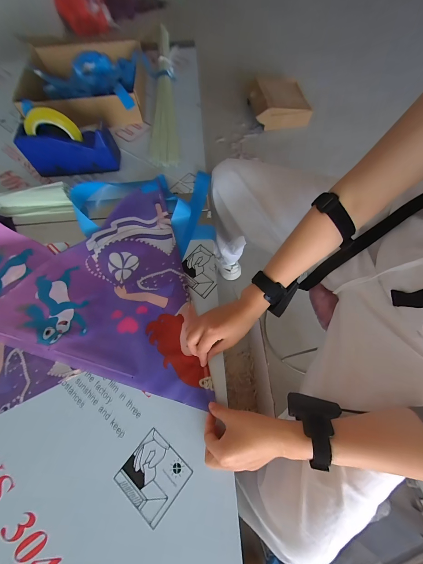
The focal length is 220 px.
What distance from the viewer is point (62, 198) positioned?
0.553 m

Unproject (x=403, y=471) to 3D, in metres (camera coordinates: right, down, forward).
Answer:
(0.217, 0.215, 0.246)

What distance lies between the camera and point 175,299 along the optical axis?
0.447 meters

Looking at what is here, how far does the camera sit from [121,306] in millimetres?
449

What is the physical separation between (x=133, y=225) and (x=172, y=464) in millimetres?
465

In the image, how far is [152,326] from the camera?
0.427 metres

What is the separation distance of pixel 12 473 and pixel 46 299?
294 millimetres

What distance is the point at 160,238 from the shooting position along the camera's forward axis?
0.499 metres

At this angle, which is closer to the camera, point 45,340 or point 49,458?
point 49,458

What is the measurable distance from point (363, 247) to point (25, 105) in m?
0.893

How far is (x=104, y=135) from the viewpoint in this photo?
54.3 centimetres

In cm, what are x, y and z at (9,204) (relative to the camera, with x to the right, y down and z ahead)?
(-49.6, -19.0, 55.6)

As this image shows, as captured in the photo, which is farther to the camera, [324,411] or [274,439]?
[324,411]

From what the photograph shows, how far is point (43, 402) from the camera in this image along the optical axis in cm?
39.1

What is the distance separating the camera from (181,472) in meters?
0.347

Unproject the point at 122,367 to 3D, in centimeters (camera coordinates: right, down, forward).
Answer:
(-16.2, 15.6, 40.3)

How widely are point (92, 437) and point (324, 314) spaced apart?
490mm

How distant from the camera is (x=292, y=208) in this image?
0.460 meters

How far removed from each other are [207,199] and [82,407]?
19.73 inches

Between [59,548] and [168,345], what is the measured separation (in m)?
0.318
